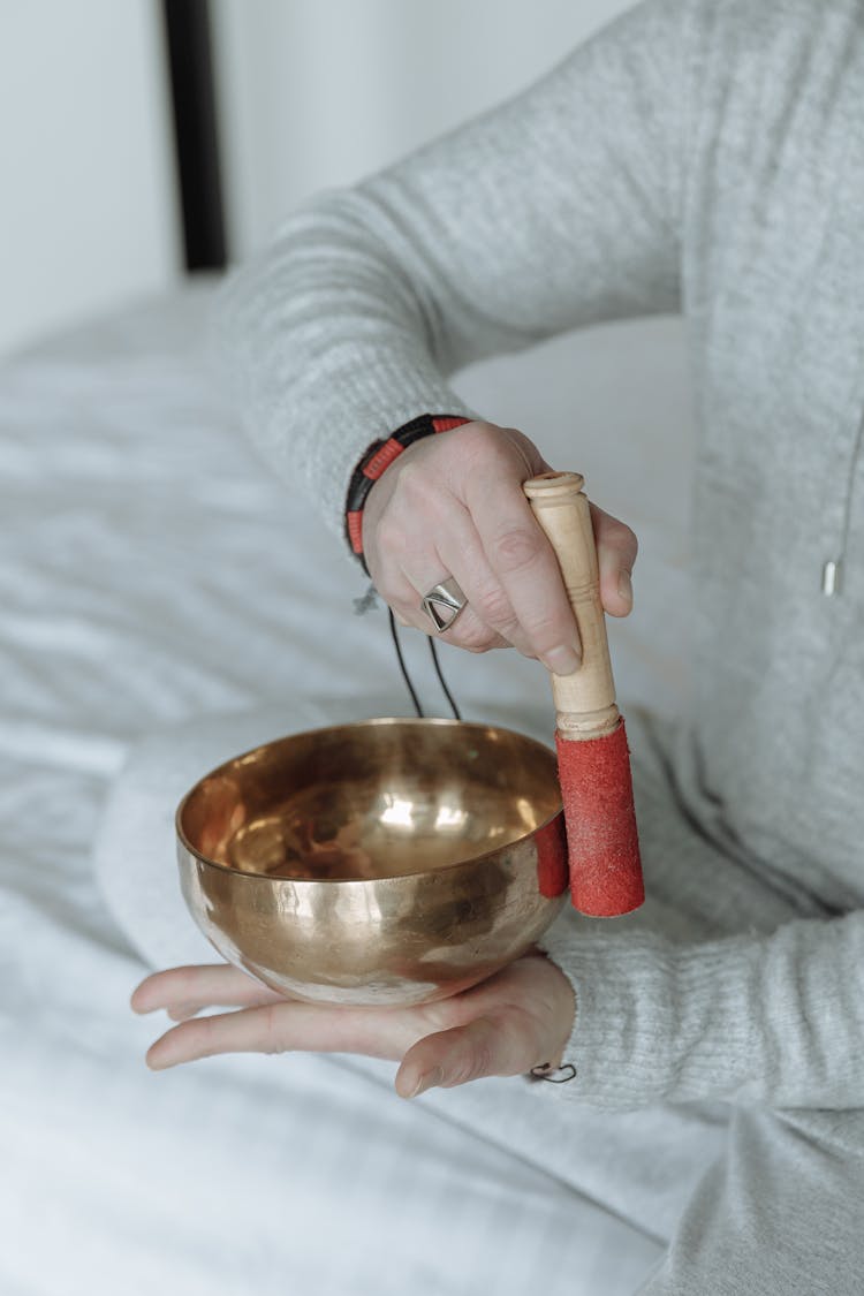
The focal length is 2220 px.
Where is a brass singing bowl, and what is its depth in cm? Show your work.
Pixel: (374, 859)
Edge pixels: (180, 874), (561, 840)
Size in pixels = sqrt((561 - 180)^2 + (874 - 840)^2) = 383 px
Real size ≈ 15.4 cm
Distance from the camera = focal length * real size / size in pixels = 2220 * 15.4 / 383 = 89.3 cm
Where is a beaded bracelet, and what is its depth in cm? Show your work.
Pixel: (381, 464)
Edge pixels: (345, 532), (427, 414)
Size in pixels = sqrt((427 - 345)^2 + (532 - 414)^2) = 144 px
Real size ≈ 5.7 cm
Distance from the camera = focal length * real size / size in pixels = 2220 * 5.7 / 144 = 87.9 cm
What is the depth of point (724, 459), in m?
1.031
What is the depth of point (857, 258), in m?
0.951
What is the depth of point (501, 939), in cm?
80.3
